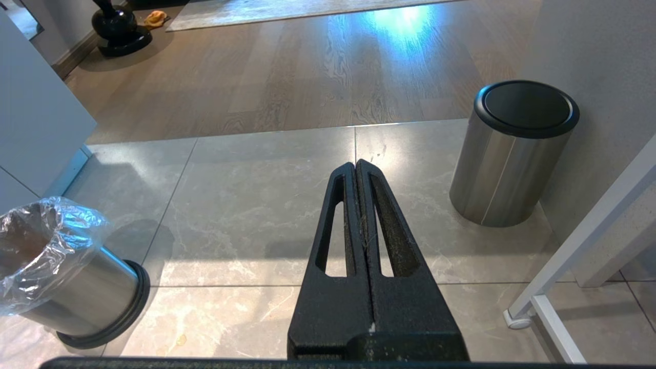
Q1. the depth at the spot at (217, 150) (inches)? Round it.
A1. Depth: 46 inches.

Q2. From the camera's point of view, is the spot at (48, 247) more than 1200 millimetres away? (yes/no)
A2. no

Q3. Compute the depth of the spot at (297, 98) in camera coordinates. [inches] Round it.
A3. 52 inches.

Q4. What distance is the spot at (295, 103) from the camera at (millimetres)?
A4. Its depth is about 1291 millimetres.

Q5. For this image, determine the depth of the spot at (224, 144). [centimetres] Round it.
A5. Estimated at 118 centimetres.

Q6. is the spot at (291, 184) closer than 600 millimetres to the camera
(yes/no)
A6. no

